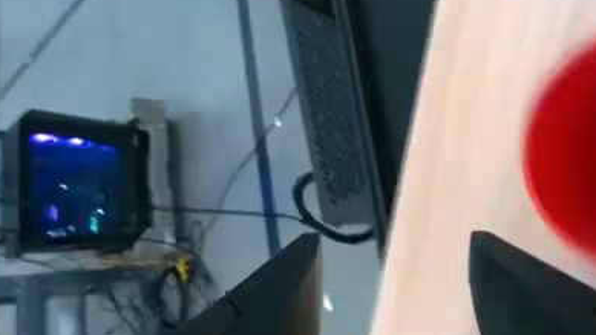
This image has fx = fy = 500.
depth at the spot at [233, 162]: 215.3 centimeters.
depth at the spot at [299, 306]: 7.9 centimeters.
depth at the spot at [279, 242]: 190.0 centimeters.
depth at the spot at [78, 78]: 343.2 centimeters.
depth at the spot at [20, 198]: 209.1 centimeters.
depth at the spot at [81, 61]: 341.4 centimeters.
